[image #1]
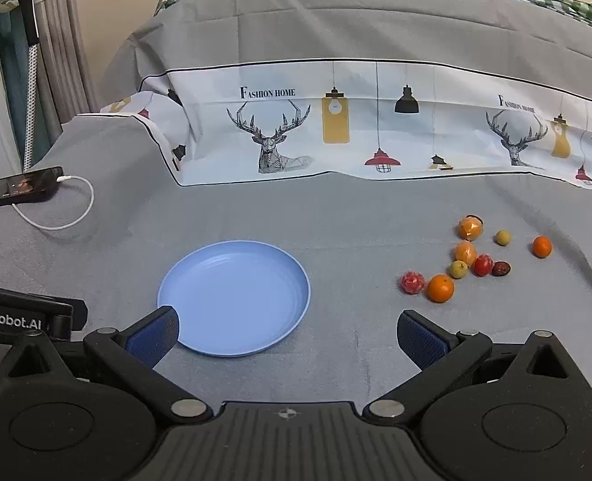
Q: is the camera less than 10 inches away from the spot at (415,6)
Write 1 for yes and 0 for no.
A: 0
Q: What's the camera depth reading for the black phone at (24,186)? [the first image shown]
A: About 14.3 inches.
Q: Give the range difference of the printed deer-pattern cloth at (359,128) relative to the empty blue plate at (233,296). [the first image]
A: The printed deer-pattern cloth at (359,128) is farther by 11.7 inches.
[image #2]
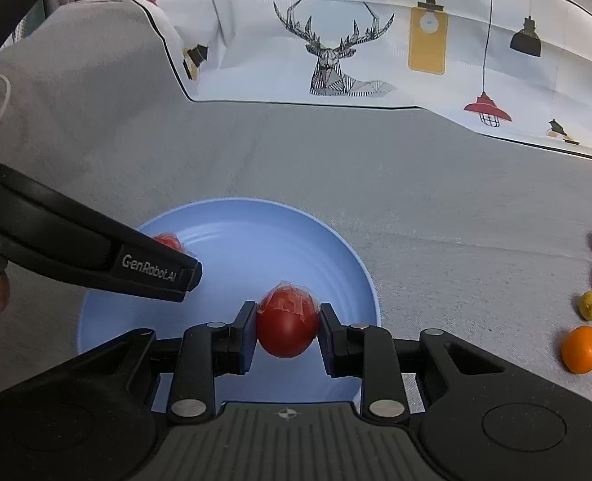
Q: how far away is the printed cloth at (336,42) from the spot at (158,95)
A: My estimate is 11.2 inches.
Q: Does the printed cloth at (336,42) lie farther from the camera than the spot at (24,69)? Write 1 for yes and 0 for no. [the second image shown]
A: 1
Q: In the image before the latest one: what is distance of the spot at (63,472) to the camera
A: Its depth is about 1.3 inches.
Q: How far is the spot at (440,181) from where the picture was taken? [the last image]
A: Depth: 12.6 inches.
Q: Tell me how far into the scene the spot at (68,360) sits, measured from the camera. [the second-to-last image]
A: Depth: 2.9 inches.
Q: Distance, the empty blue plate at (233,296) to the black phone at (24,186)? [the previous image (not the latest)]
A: Approximately 13.7 inches.
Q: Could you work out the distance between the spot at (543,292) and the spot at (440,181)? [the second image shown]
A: It comes to 6.1 inches.
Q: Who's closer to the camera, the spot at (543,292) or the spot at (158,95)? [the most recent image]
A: The spot at (543,292).
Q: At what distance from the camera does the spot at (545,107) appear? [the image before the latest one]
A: Roughly 24.6 inches.
